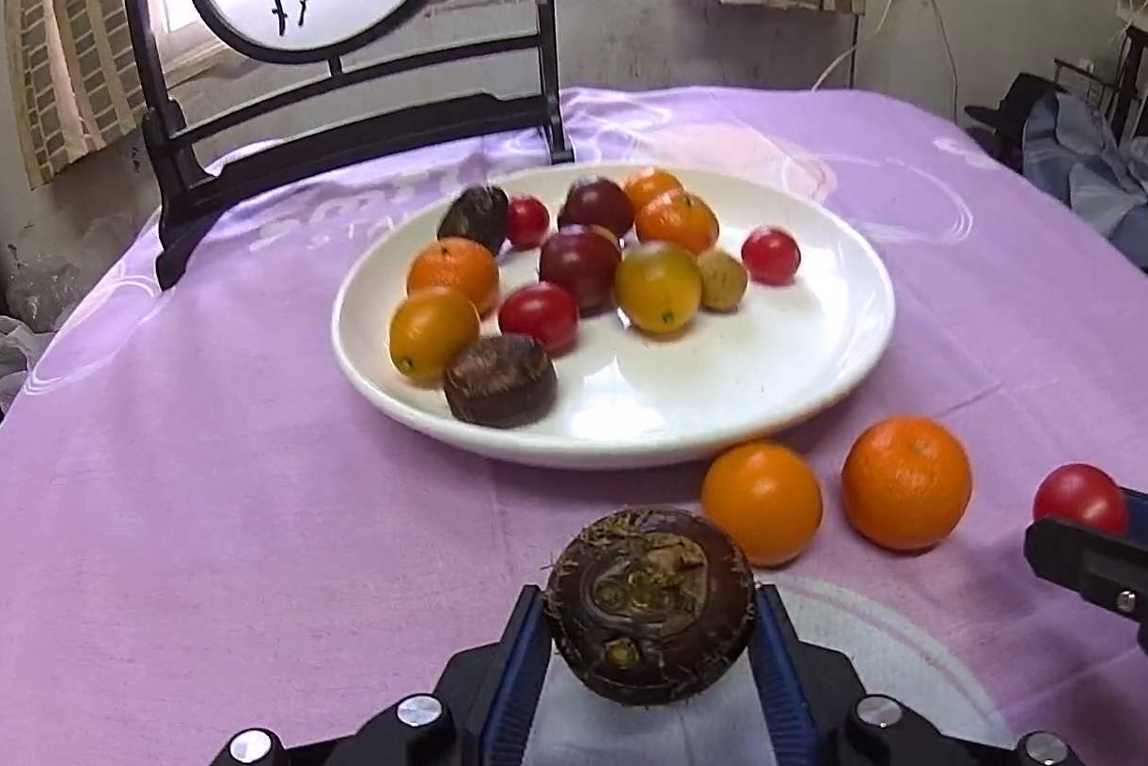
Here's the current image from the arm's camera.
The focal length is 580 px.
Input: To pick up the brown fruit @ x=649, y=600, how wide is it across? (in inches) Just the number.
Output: 1.6
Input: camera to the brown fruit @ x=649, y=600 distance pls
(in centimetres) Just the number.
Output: 10.9
